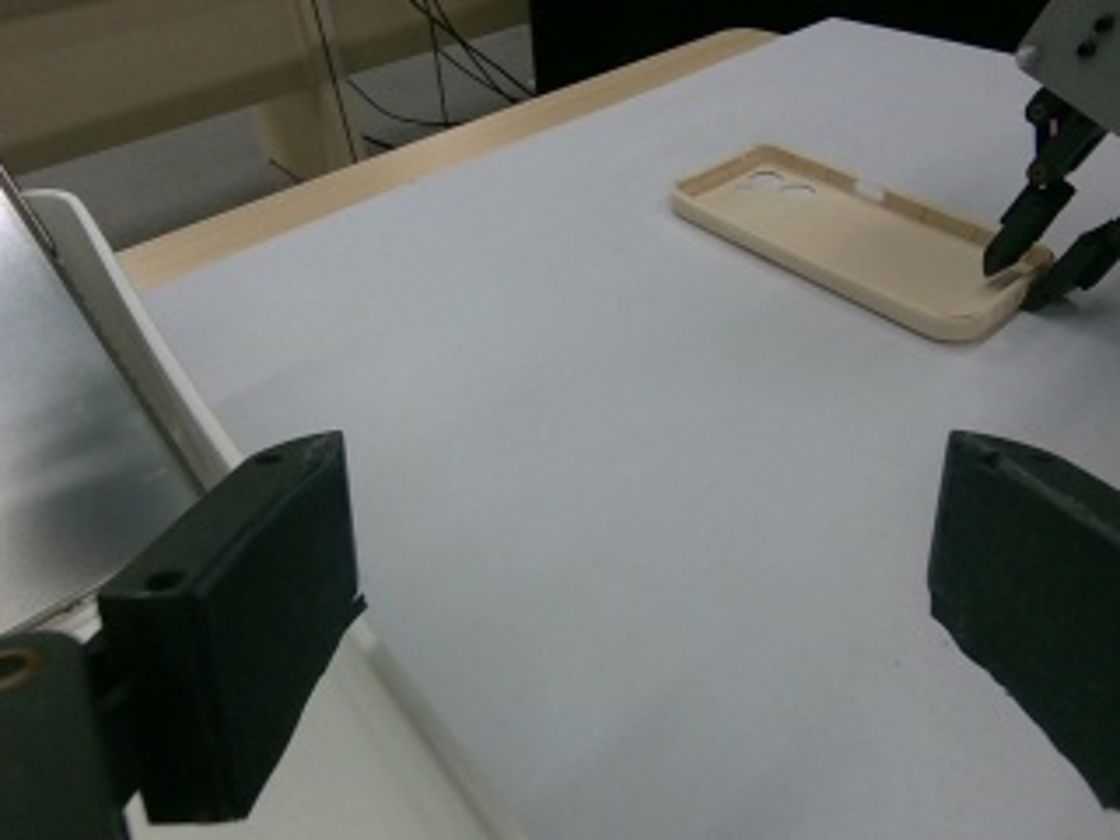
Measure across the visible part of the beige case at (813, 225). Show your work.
Physical span ≈ 17.1 cm
Edge pixels: (691, 177), (1017, 305)
Apparent span = √((1017 - 691)² + (305 - 177)²) = 350 px
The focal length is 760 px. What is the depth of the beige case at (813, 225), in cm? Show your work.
Depth = focal length · physical span / apparent span = 760 · 17.1 / 350 = 37.1 cm
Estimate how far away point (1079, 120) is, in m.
0.27
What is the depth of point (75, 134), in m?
1.40
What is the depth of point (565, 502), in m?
0.25
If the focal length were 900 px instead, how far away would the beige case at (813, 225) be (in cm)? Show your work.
Depth = focal length · physical span / apparent span = 900 · 17.1 / 350 = 44.0 cm
